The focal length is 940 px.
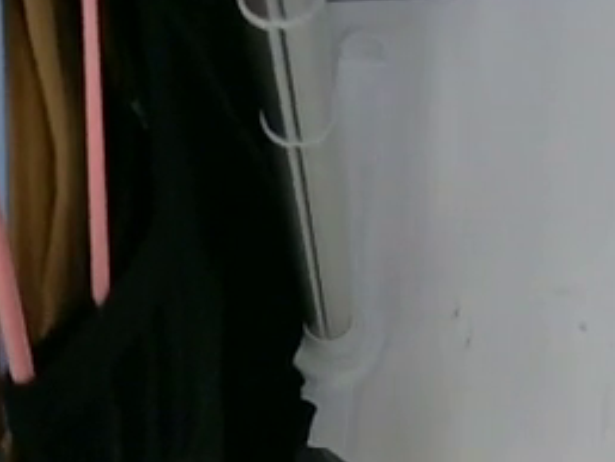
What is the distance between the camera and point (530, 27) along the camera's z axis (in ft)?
1.991

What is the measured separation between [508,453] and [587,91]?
0.725ft

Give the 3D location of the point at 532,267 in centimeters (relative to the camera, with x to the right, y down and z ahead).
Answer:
(12.3, 2.2, 54.7)

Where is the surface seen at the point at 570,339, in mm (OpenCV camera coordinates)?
(141, 60, 531)

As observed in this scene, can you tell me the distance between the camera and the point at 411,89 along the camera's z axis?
0.593 m

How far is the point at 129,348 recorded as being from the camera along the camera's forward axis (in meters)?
0.223

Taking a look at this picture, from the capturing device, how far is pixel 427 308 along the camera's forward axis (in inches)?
21.22

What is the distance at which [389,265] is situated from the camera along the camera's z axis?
549 mm

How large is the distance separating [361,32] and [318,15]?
1.159 ft

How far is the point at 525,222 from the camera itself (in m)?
0.558

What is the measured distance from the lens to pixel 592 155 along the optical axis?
573 mm

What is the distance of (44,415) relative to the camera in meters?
0.180

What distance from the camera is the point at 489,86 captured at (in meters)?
0.592

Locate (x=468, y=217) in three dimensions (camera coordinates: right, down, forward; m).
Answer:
(0.090, -0.006, 0.560)
